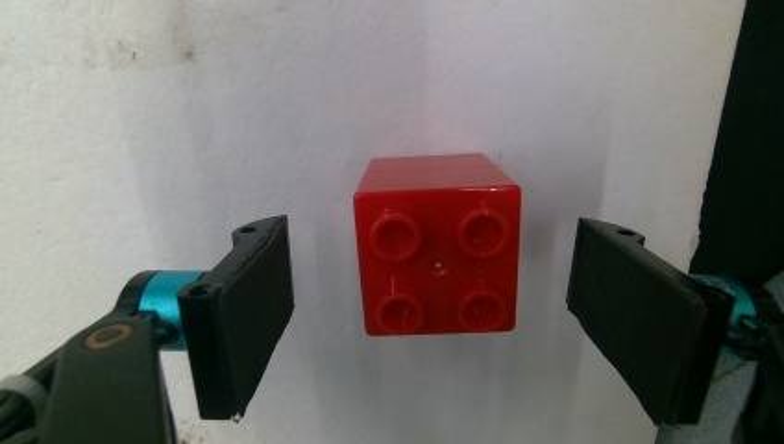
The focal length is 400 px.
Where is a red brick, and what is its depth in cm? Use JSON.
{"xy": [437, 245], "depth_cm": 7.3}
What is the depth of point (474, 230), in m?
0.072
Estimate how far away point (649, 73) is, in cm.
10.4
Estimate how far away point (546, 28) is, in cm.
10.2
